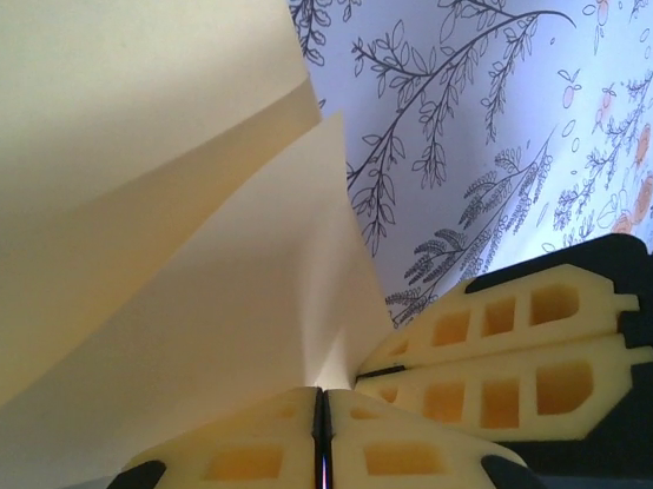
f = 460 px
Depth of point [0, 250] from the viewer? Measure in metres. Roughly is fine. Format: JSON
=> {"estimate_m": 0.06}
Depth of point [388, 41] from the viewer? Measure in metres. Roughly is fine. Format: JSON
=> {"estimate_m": 0.10}
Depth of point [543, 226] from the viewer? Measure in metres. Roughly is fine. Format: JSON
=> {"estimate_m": 0.18}
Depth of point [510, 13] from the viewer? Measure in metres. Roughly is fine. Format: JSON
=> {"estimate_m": 0.13}
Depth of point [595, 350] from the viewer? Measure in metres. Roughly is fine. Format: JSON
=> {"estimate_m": 0.08}
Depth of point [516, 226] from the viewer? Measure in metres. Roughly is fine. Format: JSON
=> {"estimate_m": 0.16}
